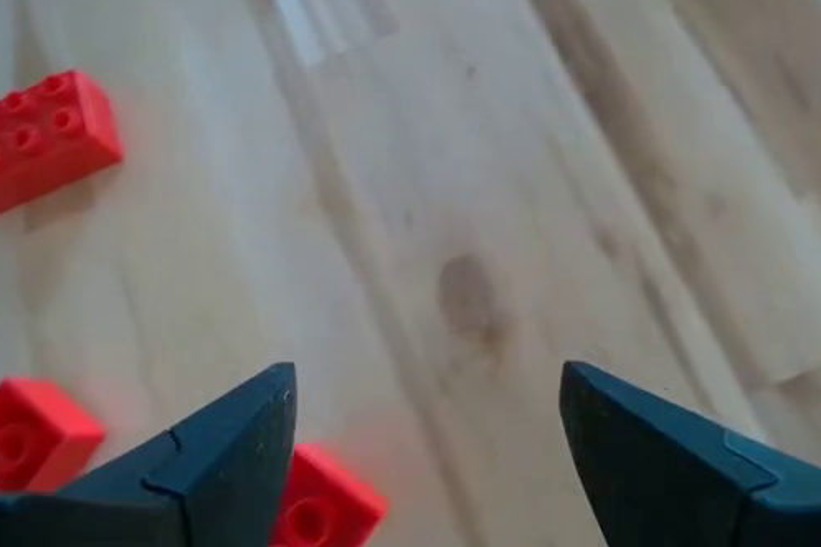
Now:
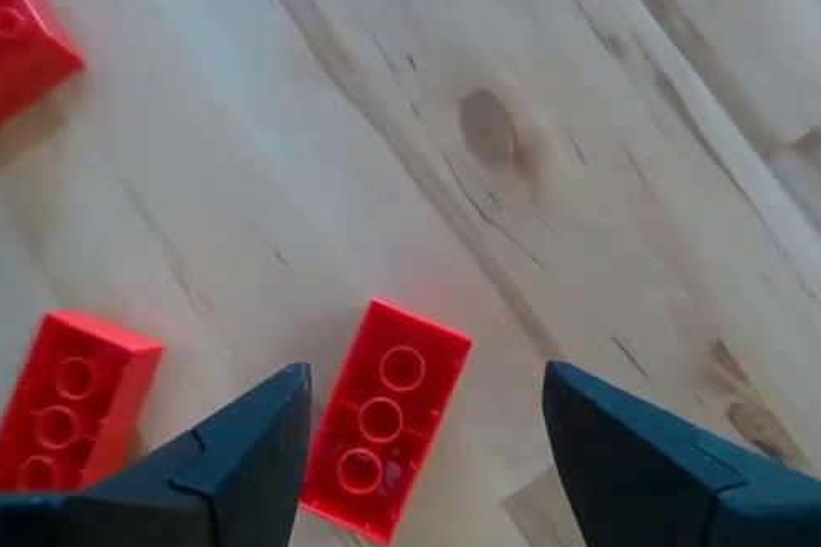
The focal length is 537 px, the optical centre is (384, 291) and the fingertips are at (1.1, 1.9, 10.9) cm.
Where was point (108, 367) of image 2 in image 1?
[41, 444]
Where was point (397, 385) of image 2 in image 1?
[299, 539]
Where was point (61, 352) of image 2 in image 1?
[5, 419]
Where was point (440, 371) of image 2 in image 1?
[344, 537]
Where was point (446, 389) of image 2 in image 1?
out of view
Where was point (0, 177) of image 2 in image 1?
[24, 241]
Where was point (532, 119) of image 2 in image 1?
[509, 299]
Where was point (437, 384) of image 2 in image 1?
out of view
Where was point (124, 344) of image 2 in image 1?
[62, 425]
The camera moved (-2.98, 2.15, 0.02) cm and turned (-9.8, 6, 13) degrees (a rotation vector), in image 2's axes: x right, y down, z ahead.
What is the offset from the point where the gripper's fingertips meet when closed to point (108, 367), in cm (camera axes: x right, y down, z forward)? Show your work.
Match in image 1: (41, 444)
Lens distortion: small
With the camera's turn undone = (41, 444) rotated by (9.8, -6, -13) degrees = (10, 437)
Shift in x = 10 - 108 = -98 px
Pixels from centre = 10 - 384 = -374 px
Depth = (focal length · move right - pixels from centre · move ahead) / shift = (537 · (-2.98) - (-374) · 0.02) / (-98) = (-1600.26 - (-7.48)) / (-98) = -1592.78 / (-98) = 16.3 cm
Right of the camera = (x - centre x) · depth / focal length = (108 - 384) · 16.3 / 537 = -8.4 cm
Down from the camera = (y - centre y) · depth / focal length = (367 - 291) · 16.3 / 537 = 2.3 cm
Offset = (right, down, depth) - fingertips = (-8.4, 2.3, 16.3) - (1.1, 1.9, 10.9) = (-9.5, 0.4, 5.4) cm
Would closing now pinch that exact spot? no
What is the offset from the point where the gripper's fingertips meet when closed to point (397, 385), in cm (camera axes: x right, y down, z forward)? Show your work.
Match in image 1: (299, 539)
Lens distortion: small
With the camera's turn undone = (299, 539) rotated by (9.8, -6, -13) degrees = (294, 456)
Shift in x = 294 - 397 = -103 px
Pixels from centre = 294 - 384 = -90 px
Depth = (focal length · move right - pixels from centre · move ahead) / shift = (537 · (-2.98) - (-90) · 0.02) / (-103) = (-1600.26 - (-1.8)) / (-103) = -1598.46 / (-103) = 15.5 cm
Right of the camera = (x - centre x) · depth / focal length = (397 - 384) · 15.5 / 537 = 0.4 cm
Down from the camera = (y - centre y) · depth / focal length = (385 - 291) · 15.5 / 537 = 2.7 cm
Offset = (right, down, depth) - fingertips = (0.4, 2.7, 15.5) - (1.1, 1.9, 10.9) = (-0.7, 0.8, 4.6) cm
Would closing now pinch that exact spot? no
